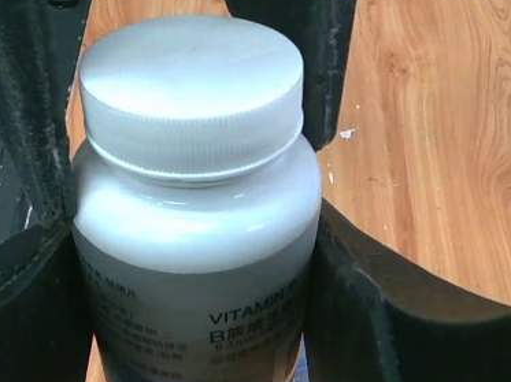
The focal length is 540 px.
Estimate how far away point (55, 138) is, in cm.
8.5
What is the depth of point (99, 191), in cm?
9.2
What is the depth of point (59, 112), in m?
0.084
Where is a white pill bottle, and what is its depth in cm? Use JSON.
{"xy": [196, 256], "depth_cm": 8.7}
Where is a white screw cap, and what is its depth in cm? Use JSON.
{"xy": [189, 99], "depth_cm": 8.0}
